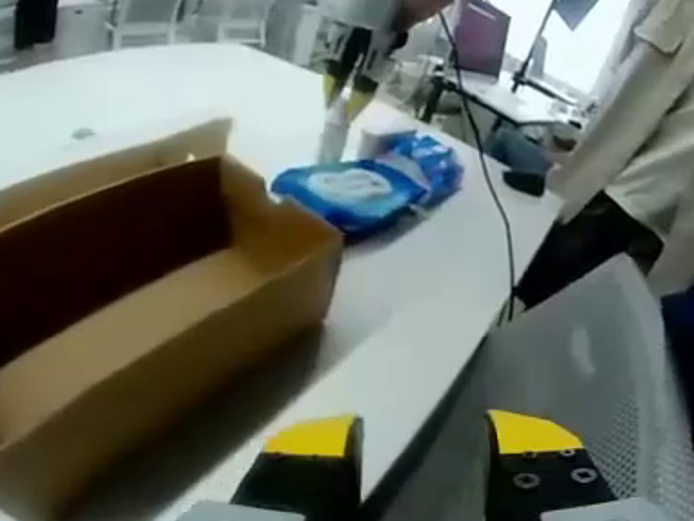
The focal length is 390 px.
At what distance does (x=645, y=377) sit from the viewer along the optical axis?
162 mm

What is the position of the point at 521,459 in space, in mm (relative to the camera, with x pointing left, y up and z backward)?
(-41, -51, -80)

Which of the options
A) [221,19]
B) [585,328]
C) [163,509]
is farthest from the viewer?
[221,19]

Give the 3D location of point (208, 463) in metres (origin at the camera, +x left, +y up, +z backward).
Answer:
(0.094, -0.127, -0.210)

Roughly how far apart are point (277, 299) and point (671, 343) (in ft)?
0.83

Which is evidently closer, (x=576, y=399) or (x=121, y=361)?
(x=576, y=399)

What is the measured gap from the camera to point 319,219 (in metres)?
0.28

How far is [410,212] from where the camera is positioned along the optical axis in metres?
0.50

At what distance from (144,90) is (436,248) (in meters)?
0.65

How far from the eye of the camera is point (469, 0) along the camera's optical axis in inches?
30.87

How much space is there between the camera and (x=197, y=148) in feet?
1.22

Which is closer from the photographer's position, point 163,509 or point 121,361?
point 163,509

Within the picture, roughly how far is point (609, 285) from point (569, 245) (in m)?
0.55

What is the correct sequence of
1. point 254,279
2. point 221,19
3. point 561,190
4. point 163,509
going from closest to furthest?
point 163,509
point 254,279
point 561,190
point 221,19

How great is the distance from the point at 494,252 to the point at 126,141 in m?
0.55

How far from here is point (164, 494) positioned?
0.605 feet

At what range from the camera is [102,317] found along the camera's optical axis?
0.871 feet

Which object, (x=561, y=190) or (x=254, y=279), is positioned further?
(x=561, y=190)

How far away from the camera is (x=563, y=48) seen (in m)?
3.38

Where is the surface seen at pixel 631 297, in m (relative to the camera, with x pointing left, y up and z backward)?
(-0.198, -0.029, -0.217)

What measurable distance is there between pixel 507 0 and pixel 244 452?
4.90 m

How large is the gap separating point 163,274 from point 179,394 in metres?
0.15

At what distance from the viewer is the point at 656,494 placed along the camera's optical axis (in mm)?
101
